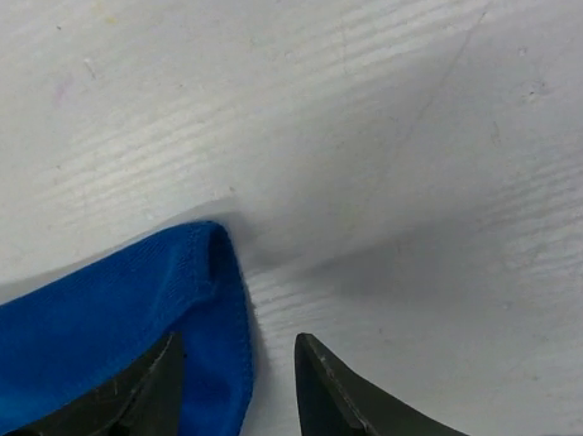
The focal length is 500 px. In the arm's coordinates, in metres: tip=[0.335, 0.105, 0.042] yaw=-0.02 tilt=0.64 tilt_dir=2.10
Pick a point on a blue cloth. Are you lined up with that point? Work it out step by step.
Blue cloth: pixel (12, 363)
Where the gripper would land if lowered straight down: (271, 307)
Gap right in the picture ≈ -0.118 m
Gap up in the picture ≈ -0.040 m
Picture right, in the arm's axes = (cos(yaw), sin(yaw)) = (cos(-0.02), sin(-0.02)) = (1.000, -0.020)
Picture up, in the arm's axes = (-sin(yaw), cos(yaw)) = (0.020, 1.000)
Move = gap right × picture right + gap up × picture up = -0.118 × (1.000, -0.020) + (-0.040) × (0.020, 1.000) = (-0.119, -0.038) m
Goal = tip + move = (0.335, 0.105) + (-0.119, -0.038) = (0.216, 0.067) m
Length of the move = √((-0.119)² + (-0.038)²) = 0.125 m
Lined up (within 0.02 m)? 0.125 ≥ 0.02, so no
